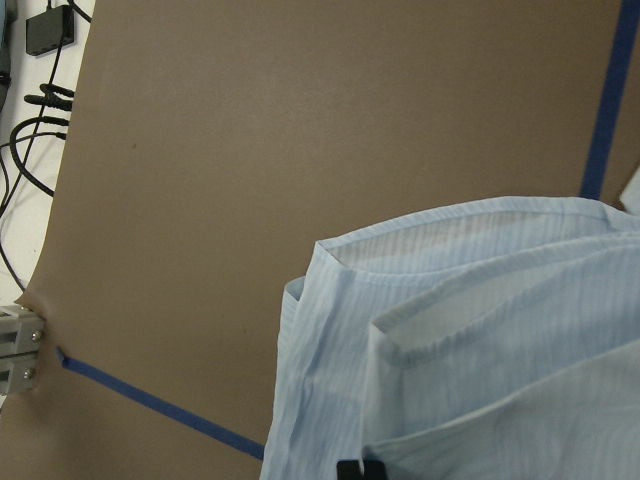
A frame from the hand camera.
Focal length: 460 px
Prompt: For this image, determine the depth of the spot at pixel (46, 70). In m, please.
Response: 0.555

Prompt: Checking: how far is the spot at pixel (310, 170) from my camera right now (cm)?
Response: 30.8

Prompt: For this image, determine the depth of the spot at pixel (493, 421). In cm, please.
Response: 24.3

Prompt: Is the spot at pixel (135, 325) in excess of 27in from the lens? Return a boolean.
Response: false

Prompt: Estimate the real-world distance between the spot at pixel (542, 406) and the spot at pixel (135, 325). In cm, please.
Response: 28.1

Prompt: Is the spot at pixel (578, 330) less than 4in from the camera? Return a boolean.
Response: false

